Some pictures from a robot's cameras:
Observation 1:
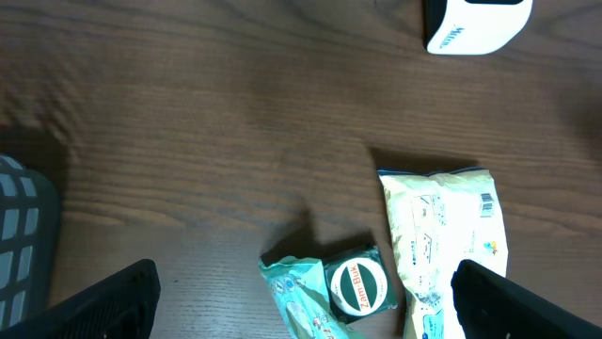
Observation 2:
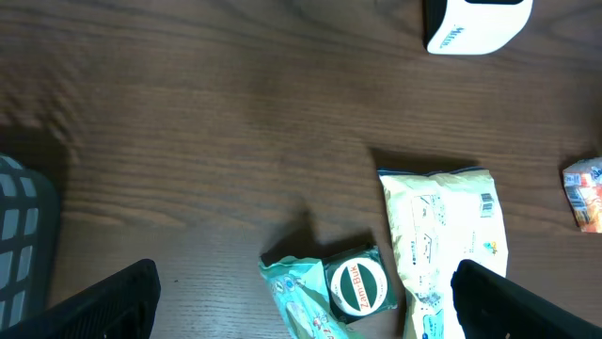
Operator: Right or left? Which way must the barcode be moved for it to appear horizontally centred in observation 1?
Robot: left
